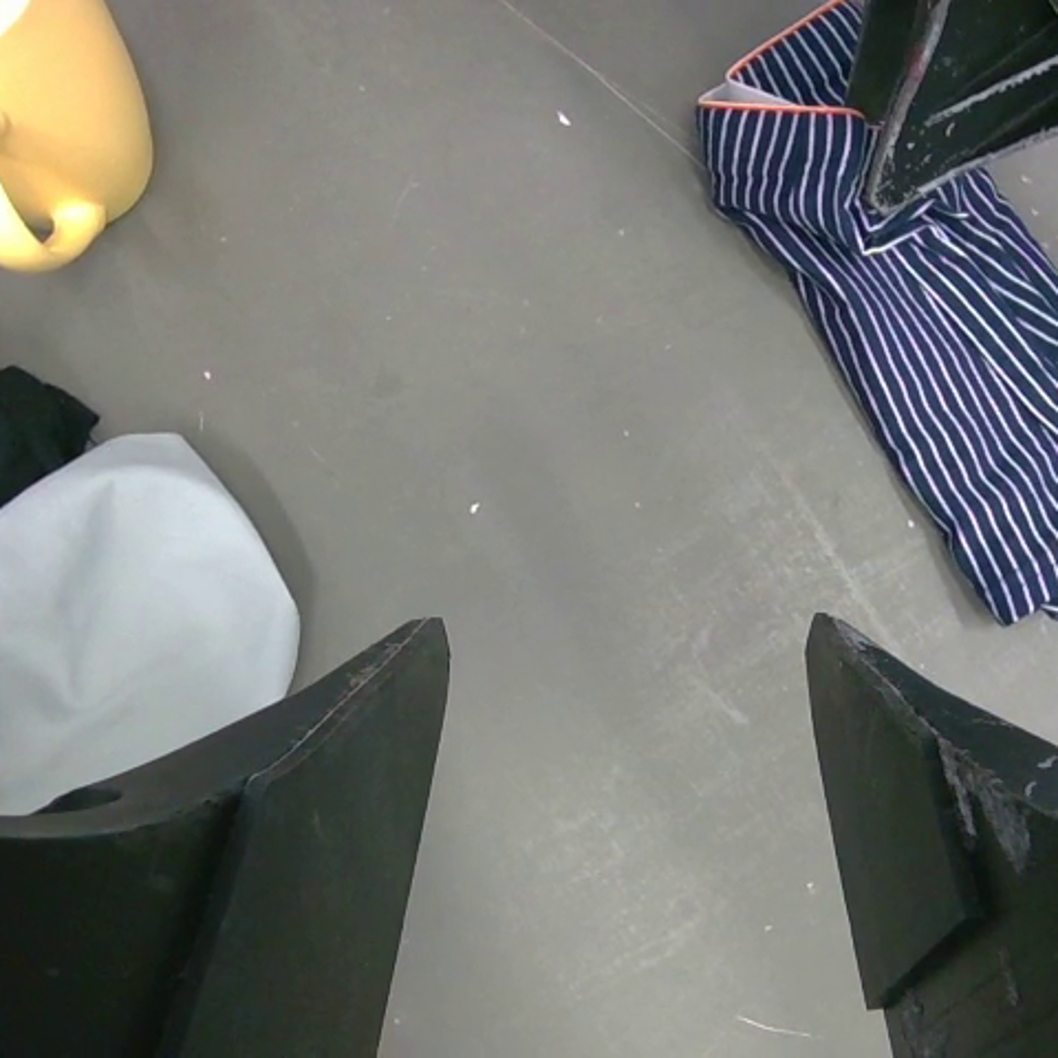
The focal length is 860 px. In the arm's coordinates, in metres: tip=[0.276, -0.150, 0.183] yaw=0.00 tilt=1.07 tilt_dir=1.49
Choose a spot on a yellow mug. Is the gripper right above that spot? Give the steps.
Yellow mug: at (25, 122)
Spot straight below the gripper: (566, 670)
Gap right in the picture ≈ -0.157 m
Gap up in the picture ≈ 0.147 m
Picture right, in the arm's axes = (cos(yaw), sin(yaw)) = (cos(0.00), sin(0.00)) = (1.000, 0.000)
Picture up, in the arm's axes = (-sin(yaw), cos(yaw)) = (0.000, 1.000)
Move = gap right × picture right + gap up × picture up = -0.157 × (1.000, 0.000) + 0.147 × (0.000, 1.000) = (-0.157, 0.147) m
New position = tip + move = (0.276, -0.150) + (-0.157, 0.147) = (0.119, -0.003) m
Length of the move = √((-0.157)² + 0.147²) = 0.215 m
Lined up (within 0.02 m)? 0.215 ≥ 0.02, so no
